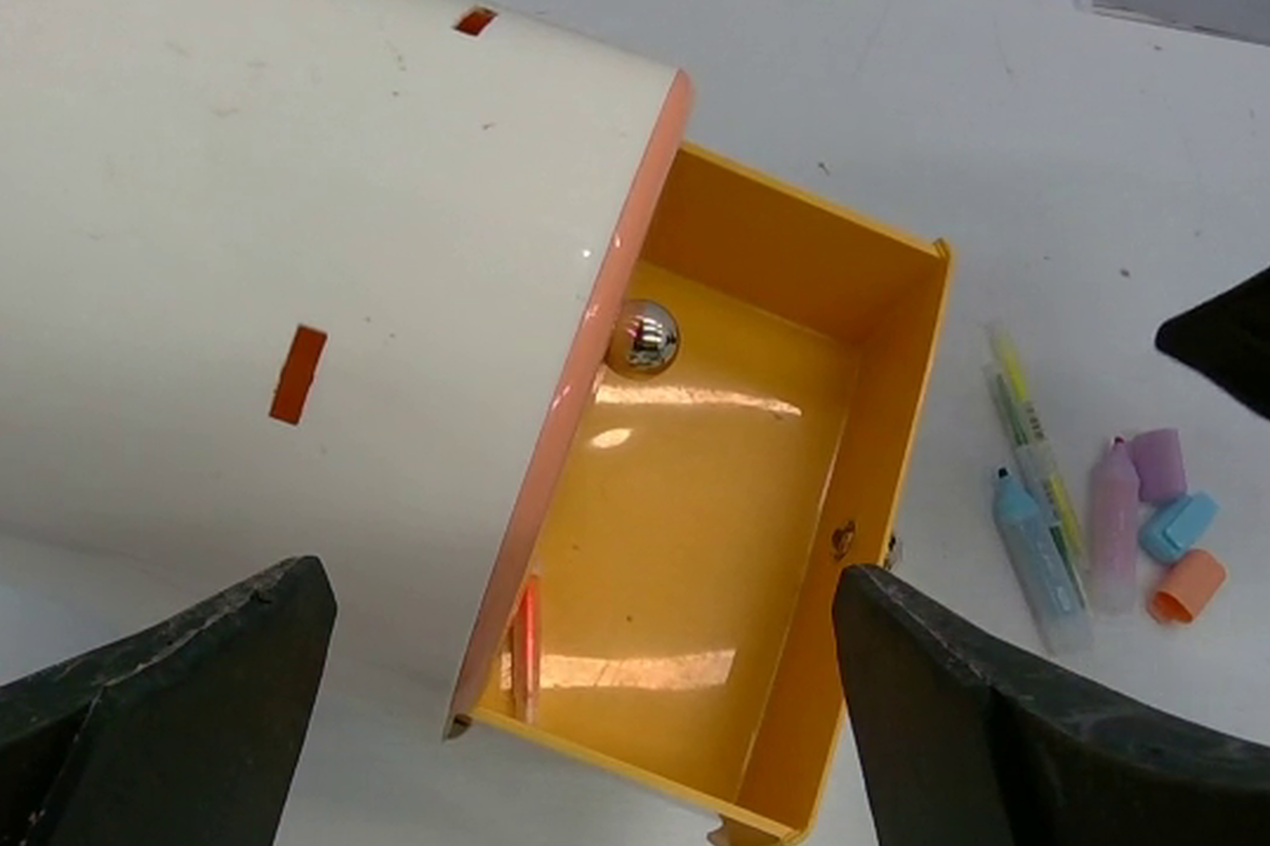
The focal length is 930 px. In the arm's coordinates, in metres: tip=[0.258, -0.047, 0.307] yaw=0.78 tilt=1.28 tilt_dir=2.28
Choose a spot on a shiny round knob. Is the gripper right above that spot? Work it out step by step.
Shiny round knob: pixel (646, 338)
Spot straight below the gripper: (462, 752)
Error right in the image ~ 0.031 m
Error up in the image ~ 0.092 m
Image right, in the arm's axes = (cos(yaw), sin(yaw)) = (cos(0.78), sin(0.78)) = (0.711, 0.703)
Image up, in the arm's axes = (-sin(yaw), cos(yaw)) = (-0.703, 0.711)
Move = error right * image right + error up * image up = 0.031 * (0.711, 0.703) + 0.092 * (-0.703, 0.711) = (-0.043, 0.087) m
New position = tip + move = (0.258, -0.047) + (-0.043, 0.087) = (0.215, 0.040) m
Length of the move = sqrt((-0.043)**2 + 0.087**2) = 0.097 m
Lined up (within 0.02 m)? 0.097 >= 0.02, so no
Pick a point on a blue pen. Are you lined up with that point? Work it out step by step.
Blue pen: pixel (1061, 616)
Spot straight below the gripper: (462, 752)
Error right in the image ~ 0.307 m
Error up in the image ~ 0.076 m
Image right, in the arm's axes = (cos(yaw), sin(yaw)) = (cos(0.78), sin(0.78)) = (0.711, 0.703)
Image up, in the arm's axes = (-sin(yaw), cos(yaw)) = (-0.703, 0.711)
Move = error right * image right + error up * image up = 0.307 * (0.711, 0.703) + 0.076 * (-0.703, 0.711) = (0.165, 0.270) m
New position = tip + move = (0.258, -0.047) + (0.165, 0.270) = (0.423, 0.223) m
Length of the move = sqrt(0.165**2 + 0.270**2) = 0.316 m
Lined up (within 0.02 m)? 0.316 >= 0.02, so no
